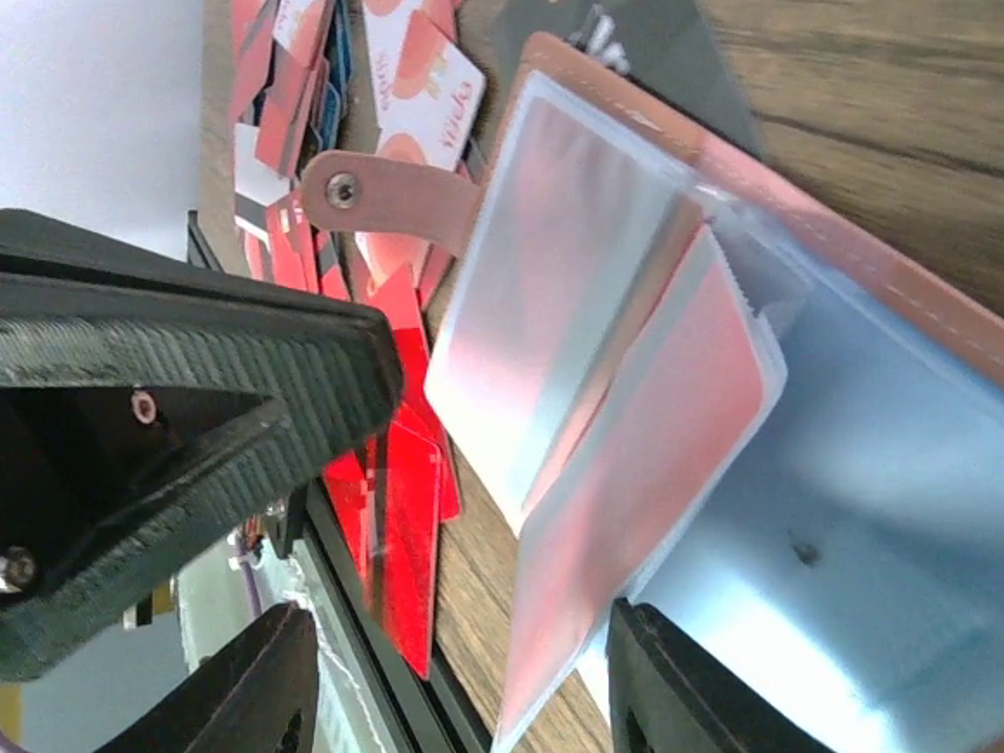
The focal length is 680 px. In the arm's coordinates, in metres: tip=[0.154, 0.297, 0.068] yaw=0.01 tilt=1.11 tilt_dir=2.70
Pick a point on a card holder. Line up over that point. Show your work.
Card holder: at (838, 568)
Going straight down, the gripper lands at: (587, 616)
Error right in the image ≈ 0.022 m
Error up in the image ≈ 0.009 m
Image right, in the arm's axes = (cos(yaw), sin(yaw)) = (cos(0.01), sin(0.01)) = (1.000, 0.010)
Image up, in the arm's axes = (-sin(yaw), cos(yaw)) = (-0.010, 1.000)
Move = error right × image right + error up × image up = 0.022 × (1.000, 0.010) + 0.009 × (-0.010, 1.000) = (0.022, 0.009) m
Goal = tip + move = (0.154, 0.297) + (0.022, 0.009) = (0.176, 0.306) m
Length of the move = √(0.022² + 0.009²) = 0.024 m
Lined up to begin with (within 0.02 m)? 0.024 ≥ 0.02, so no
